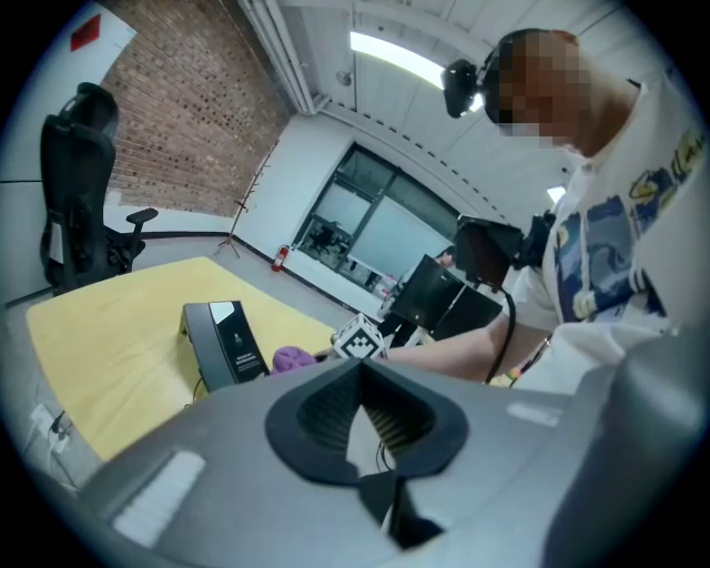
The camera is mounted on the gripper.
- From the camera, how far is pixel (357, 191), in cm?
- 260.4 cm
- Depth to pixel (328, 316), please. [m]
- 2.182 m
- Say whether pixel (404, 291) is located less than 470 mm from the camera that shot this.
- no
